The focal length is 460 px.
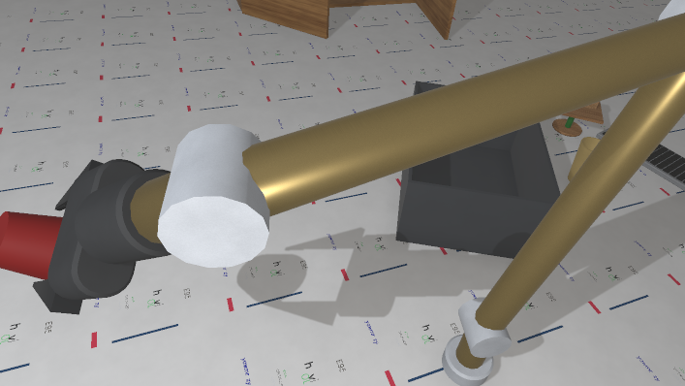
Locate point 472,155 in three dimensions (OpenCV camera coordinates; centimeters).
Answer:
(35.3, -10.1, 123.4)

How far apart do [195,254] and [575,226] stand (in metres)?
0.435

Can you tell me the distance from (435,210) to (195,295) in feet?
1.602

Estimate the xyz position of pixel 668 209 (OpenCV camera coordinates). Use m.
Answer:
(0.822, 0.041, 1.129)

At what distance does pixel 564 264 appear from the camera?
0.977 m

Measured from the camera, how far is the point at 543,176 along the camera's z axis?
0.976 meters

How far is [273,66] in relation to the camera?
5.000ft

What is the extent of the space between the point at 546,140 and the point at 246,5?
1207 mm

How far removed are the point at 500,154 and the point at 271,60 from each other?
2.659 feet

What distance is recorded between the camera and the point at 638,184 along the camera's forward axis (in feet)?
3.913

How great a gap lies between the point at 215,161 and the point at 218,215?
34 mm

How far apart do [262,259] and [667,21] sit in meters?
0.767

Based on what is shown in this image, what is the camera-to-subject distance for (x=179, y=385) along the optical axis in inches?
29.42

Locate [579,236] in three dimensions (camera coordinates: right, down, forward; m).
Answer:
(0.285, 0.052, 0.540)

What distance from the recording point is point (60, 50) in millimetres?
1501

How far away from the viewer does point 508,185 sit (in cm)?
115.2

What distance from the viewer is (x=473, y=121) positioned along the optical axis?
0.315 meters

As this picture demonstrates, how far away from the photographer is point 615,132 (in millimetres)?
463
